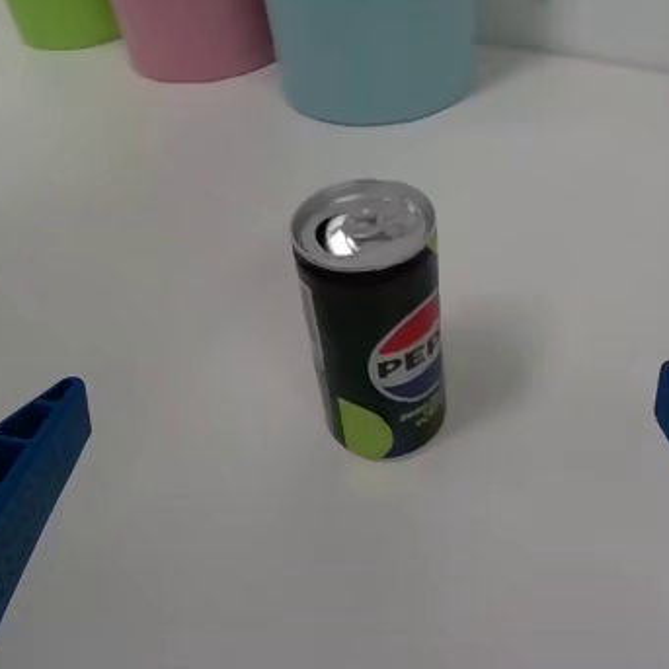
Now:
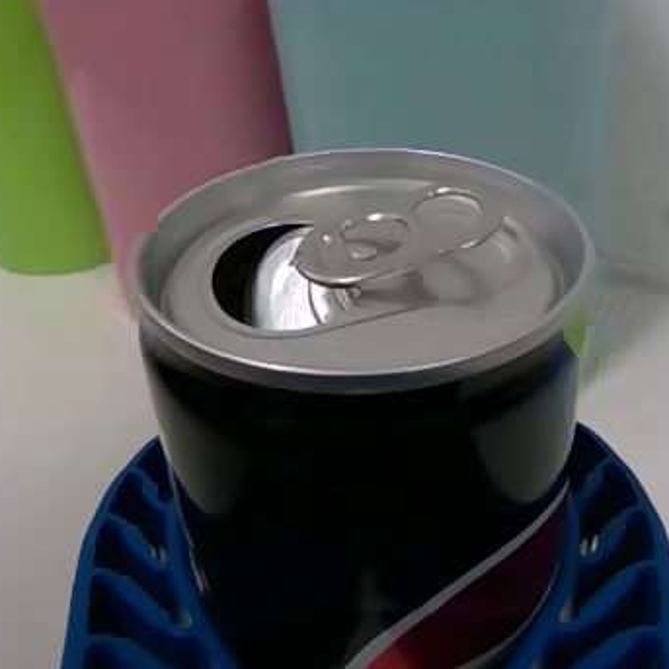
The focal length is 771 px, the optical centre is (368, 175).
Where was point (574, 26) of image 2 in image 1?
out of view
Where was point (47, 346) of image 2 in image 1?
[76, 91]
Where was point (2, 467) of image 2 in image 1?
[55, 154]
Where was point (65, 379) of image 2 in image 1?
[91, 109]
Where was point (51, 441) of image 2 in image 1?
[86, 140]
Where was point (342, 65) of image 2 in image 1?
out of view
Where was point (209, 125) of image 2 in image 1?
out of view
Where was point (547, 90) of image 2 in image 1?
out of view
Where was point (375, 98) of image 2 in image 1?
out of view
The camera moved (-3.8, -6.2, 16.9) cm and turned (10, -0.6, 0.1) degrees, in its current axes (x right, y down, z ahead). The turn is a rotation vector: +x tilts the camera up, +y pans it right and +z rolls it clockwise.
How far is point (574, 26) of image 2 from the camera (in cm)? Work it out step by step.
In image 1: out of view, so can't triangulate
Estimated depth ≈ 30.3 cm
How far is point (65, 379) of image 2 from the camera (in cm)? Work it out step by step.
In image 1: (91, 109)
Lens distortion: small
With the camera's turn undone = (91, 109) rotated by (-10, 0.6, -0.1) degrees = (100, 244)
Parallax in y = 244 − 379 = -135 px
Pixels from centre = 244 − 175 = 69 px
Depth = (focal length × move down − pixels from centre × move ahead) / parallax = (771 × (-6.2) − 69 × 16.9) / (-135) = (-4780.2 − 1166.1) / (-135) = -5946.3 / (-135) = 44.0 cm
